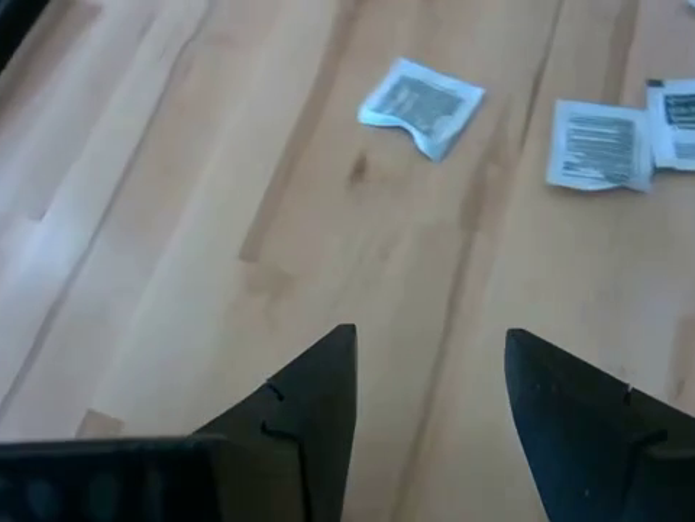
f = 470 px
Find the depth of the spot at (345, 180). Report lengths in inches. approx. 10.3 in
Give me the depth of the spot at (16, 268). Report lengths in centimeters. approx. 29.1 cm
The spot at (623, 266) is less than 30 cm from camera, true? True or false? true
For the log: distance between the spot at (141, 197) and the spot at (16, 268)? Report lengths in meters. approx. 0.082 m
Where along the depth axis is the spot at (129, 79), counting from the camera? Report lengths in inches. approx. 12.8 in
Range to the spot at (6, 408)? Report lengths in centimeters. approx. 26.1 cm
